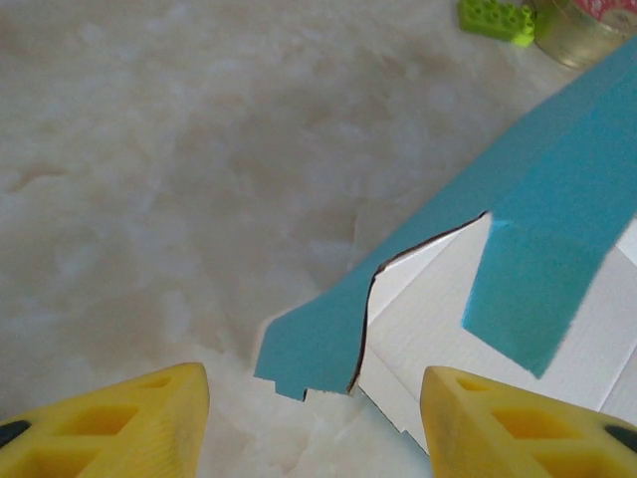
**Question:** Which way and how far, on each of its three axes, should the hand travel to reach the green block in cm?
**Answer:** 15.8 centimeters right, 9.5 centimeters up and 29.8 centimeters forward, gripper frame.

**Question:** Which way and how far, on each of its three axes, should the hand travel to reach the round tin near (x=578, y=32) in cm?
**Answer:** 21.2 centimeters right, 8.7 centimeters up and 28.8 centimeters forward, gripper frame.

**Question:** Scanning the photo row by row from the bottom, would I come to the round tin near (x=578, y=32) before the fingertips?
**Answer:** No.

